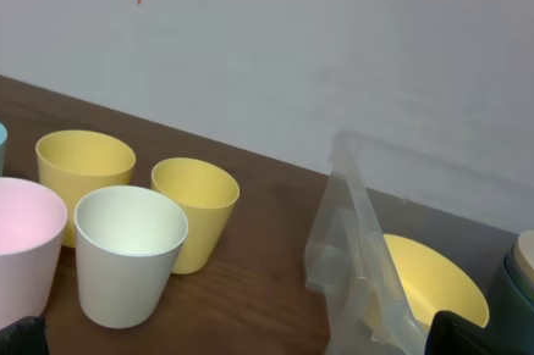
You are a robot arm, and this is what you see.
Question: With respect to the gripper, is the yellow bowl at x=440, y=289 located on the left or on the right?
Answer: right

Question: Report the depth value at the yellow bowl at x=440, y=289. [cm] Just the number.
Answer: 36.5

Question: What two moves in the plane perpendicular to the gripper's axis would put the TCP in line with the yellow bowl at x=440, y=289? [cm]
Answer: right by 19.5, down by 16.7

